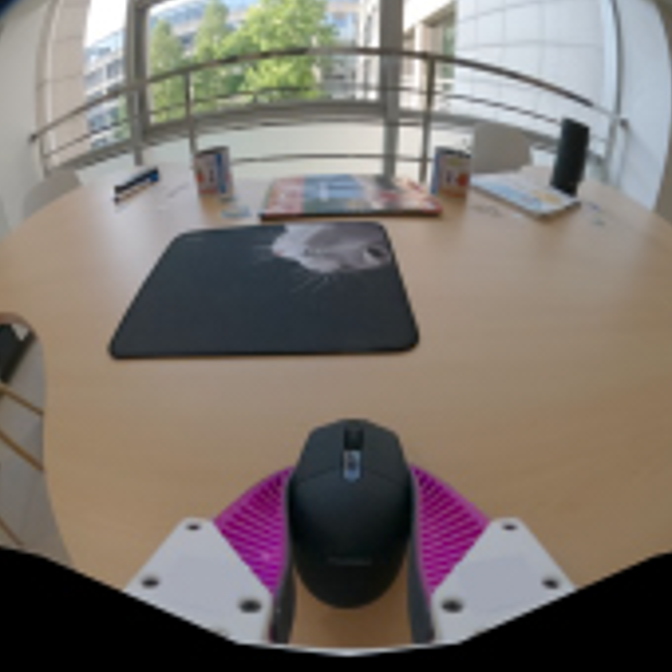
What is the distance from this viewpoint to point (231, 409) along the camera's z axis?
0.802 ft

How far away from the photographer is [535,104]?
4.665 ft

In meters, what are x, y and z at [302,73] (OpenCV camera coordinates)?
(-0.194, -1.403, 1.438)

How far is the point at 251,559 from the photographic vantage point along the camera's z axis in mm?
81

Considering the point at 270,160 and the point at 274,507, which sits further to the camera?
the point at 270,160

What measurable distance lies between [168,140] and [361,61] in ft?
3.95

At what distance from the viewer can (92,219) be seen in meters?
0.58

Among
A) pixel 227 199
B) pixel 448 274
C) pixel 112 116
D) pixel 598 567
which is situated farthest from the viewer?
pixel 112 116

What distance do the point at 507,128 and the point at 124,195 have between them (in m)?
1.56

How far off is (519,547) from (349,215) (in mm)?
478

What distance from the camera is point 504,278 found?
372 mm

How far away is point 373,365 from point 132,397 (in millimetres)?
204

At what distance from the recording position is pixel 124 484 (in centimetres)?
19.3

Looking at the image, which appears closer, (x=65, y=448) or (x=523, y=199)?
(x=65, y=448)

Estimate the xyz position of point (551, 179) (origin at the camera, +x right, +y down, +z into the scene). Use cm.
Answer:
(55.6, -41.2, 70.3)

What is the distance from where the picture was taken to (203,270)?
1.244ft

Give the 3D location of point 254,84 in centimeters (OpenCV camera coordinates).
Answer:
(-45.2, -136.1, 146.5)

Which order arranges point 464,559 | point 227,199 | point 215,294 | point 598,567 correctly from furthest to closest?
point 227,199, point 215,294, point 598,567, point 464,559

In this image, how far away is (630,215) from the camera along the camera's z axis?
0.67 meters

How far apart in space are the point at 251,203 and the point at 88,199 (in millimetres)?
603

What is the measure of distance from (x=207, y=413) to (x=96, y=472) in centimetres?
10.5

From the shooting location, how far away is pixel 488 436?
0.22 meters

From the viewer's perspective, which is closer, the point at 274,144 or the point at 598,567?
the point at 598,567
